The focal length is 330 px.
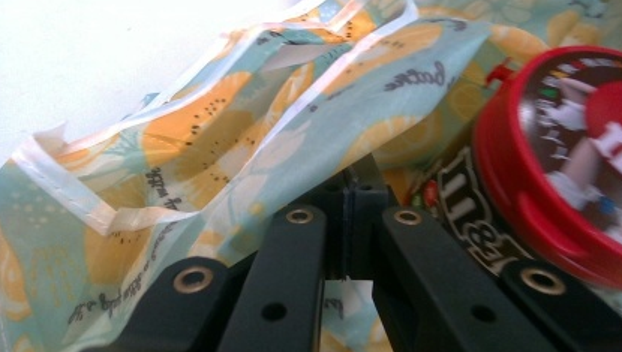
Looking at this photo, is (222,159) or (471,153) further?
(222,159)

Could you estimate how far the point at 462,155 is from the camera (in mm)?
94

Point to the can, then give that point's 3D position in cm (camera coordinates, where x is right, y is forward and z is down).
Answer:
(565, 159), at (5.6, 7.1, -0.4)

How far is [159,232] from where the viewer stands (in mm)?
89

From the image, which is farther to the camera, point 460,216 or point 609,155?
point 460,216

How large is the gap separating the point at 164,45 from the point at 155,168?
0.097 meters

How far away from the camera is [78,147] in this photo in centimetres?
9.2

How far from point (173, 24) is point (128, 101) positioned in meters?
0.054

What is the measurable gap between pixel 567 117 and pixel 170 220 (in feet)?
0.340

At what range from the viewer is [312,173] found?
0.081m

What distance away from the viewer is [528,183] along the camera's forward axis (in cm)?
7.2

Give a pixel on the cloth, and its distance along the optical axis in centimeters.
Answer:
(221, 137), 11.9 centimeters

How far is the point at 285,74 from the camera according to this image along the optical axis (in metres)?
0.128

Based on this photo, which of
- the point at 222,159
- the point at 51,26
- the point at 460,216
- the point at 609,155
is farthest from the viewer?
the point at 51,26

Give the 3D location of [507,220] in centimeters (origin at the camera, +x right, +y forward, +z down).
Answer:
(4.8, 8.0, 1.1)

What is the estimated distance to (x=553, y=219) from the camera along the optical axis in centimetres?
7.0

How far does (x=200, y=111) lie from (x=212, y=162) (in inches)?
0.74

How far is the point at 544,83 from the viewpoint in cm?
8.0

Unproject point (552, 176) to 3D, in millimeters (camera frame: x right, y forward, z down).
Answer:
(53, 70, 0)
